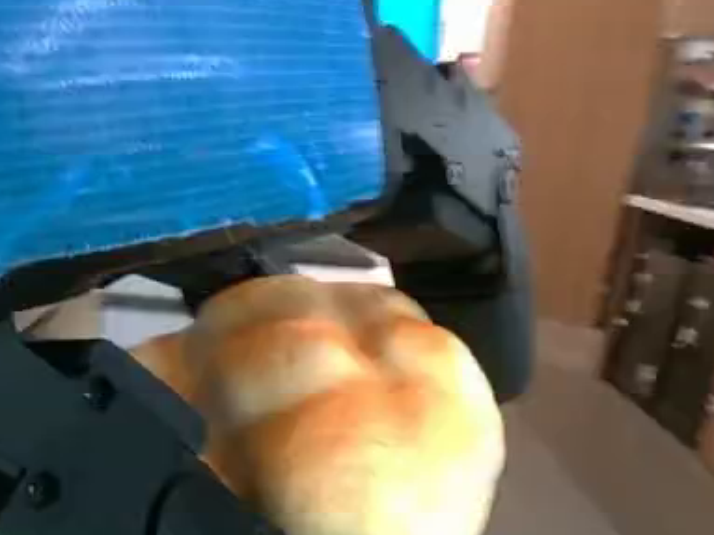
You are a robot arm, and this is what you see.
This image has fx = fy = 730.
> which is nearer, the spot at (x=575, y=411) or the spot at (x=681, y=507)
spot at (x=681, y=507)
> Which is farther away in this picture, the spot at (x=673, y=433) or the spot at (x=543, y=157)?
spot at (x=543, y=157)
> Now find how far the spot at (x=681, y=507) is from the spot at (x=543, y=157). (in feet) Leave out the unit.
5.8
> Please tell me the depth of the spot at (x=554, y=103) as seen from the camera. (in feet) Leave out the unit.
10.8
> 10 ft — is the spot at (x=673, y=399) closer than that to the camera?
yes
